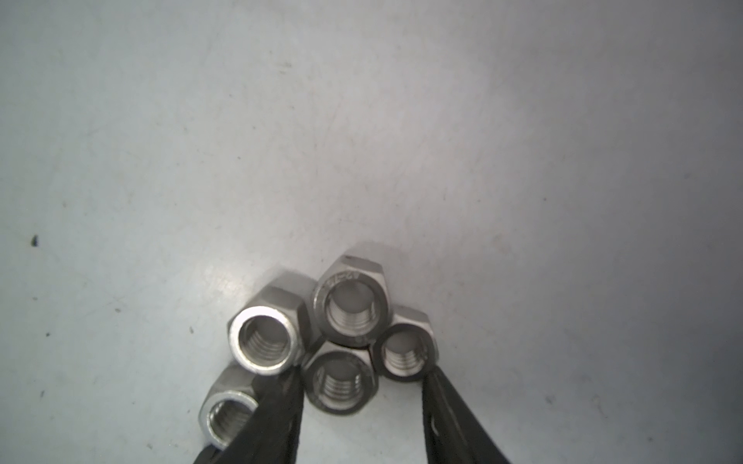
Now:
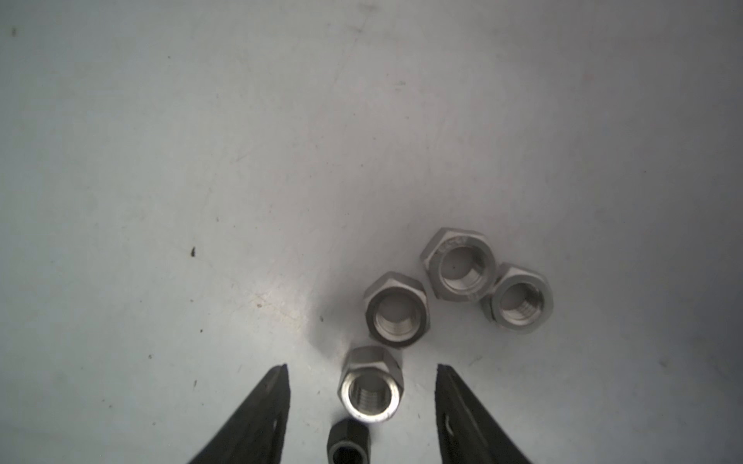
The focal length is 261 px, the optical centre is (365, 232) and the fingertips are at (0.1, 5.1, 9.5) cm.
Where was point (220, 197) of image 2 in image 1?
[68, 178]
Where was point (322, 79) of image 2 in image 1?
[192, 47]
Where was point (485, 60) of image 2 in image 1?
[386, 49]
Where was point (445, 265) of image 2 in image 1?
[335, 294]
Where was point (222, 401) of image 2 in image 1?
[76, 414]
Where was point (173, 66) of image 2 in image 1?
out of view
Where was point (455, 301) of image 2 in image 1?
[337, 337]
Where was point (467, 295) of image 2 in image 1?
[354, 336]
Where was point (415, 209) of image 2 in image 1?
[300, 218]
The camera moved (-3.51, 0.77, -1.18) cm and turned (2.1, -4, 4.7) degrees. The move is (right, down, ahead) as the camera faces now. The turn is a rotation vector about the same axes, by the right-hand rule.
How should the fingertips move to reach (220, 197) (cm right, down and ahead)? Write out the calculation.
Same point in image 1: (68, 178)
Lens distortion: small
With the camera's turn undone = (68, 178) rotated by (-2.1, 4, -4.7) degrees = (105, 213)
Parallax in x = 105 - 220 = -115 px
Pixels from centre = 105 - 365 = -260 px
Depth = (focal length · move right - pixels from centre · move ahead) / parallax = (261 · (-3.51) - (-260) · (-1.18)) / (-115) = (-916.11 - 306.8) / (-115) = -1222.91 / (-115) = 10.6 cm
Right of the camera = (x - centre x) · depth / focal length = (220 - 365) · 10.6 / 261 = -5.9 cm
Down from the camera = (y - centre y) · depth / focal length = (197 - 232) · 10.6 / 261 = -1.4 cm
From the fingertips = (right, down, depth) - fingertips = (-5.9, -1.4, 10.6) - (0.1, 5.1, 9.5) = (-6.0, -6.5, 1.1) cm
If I closed now, would that point be between the fingertips? no
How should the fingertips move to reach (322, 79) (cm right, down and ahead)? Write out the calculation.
Same point in image 1: (192, 47)
Lens distortion: small
With the camera's turn undone = (192, 47) rotated by (-2.1, 4, -4.7) degrees = (208, 81)
Parallax in x = 208 - 322 = -114 px
Pixels from centre = 208 - 365 = -157 px
Depth = (focal length · move right - pixels from centre · move ahead) / parallax = (261 · (-3.51) - (-157) · (-1.18)) / (-114) = (-916.11 - 185.26) / (-114) = -1101.37 / (-114) = 9.7 cm
Right of the camera ≈ -1.6 cm
Down from the camera ≈ -5.3 cm
From the fingertips = (right, down, depth) - fingertips = (-1.6, -5.3, 9.7) - (0.1, 5.1, 9.5) = (-1.7, -10.4, 0.2) cm
If I closed now, would that point be between the fingertips? no
